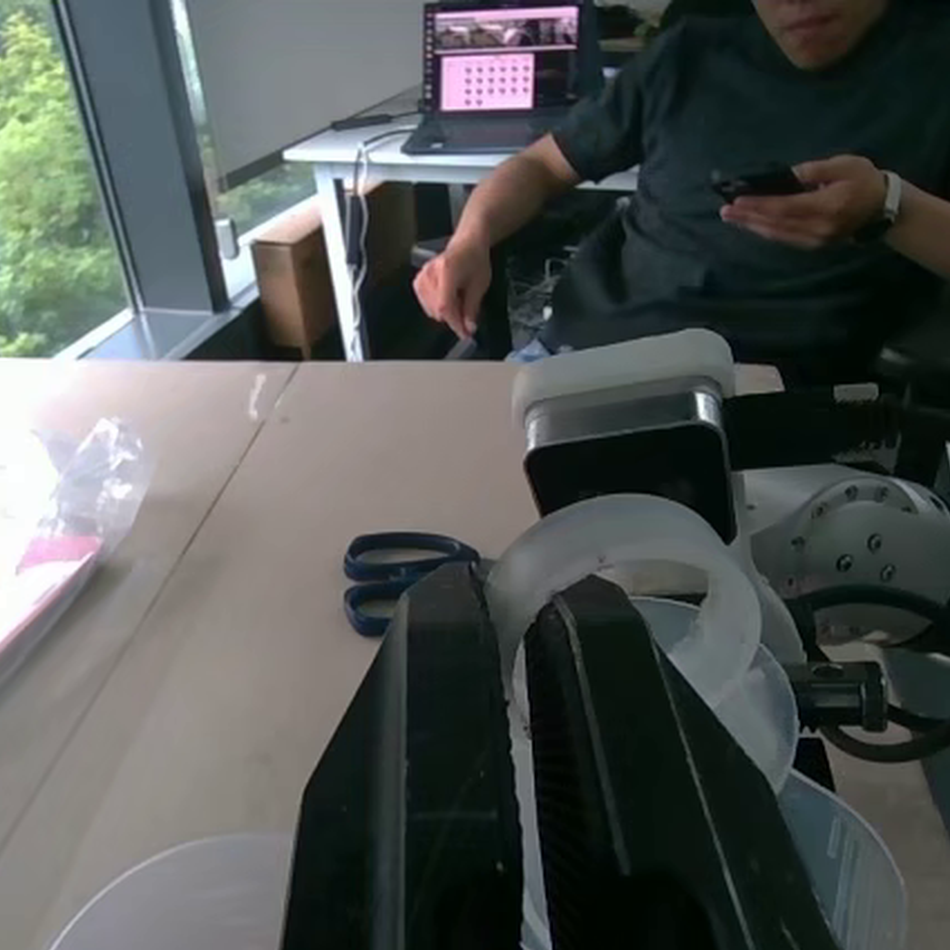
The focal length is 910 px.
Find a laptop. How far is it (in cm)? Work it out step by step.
Location: (499, 65)
Edge pixels: (425, 78), (580, 78)
Span in the image = 580 - 425 = 155 px
Actual span ≈ 22.2 cm
Distance = focal length × actual span / span in the image = 910 × 22.2 / 155 = 130.3 cm
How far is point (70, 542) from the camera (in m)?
0.512
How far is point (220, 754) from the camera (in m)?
0.413
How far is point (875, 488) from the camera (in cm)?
22.6
